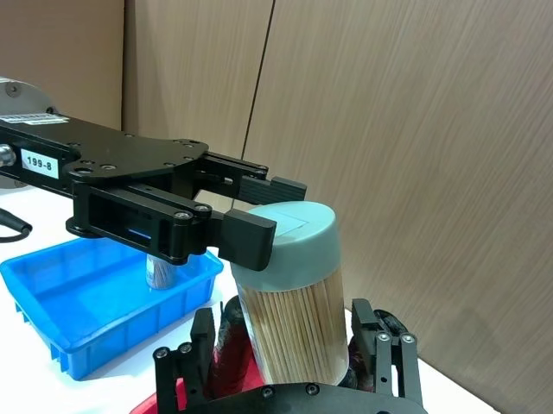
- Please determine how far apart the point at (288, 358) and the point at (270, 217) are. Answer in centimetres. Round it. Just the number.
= 6
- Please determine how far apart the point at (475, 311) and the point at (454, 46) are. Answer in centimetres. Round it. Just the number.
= 37
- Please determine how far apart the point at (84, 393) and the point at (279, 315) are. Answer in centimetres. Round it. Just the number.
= 38
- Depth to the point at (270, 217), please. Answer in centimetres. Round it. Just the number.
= 14
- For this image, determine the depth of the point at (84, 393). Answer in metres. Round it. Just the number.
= 0.38
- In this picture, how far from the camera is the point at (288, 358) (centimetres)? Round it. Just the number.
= 14
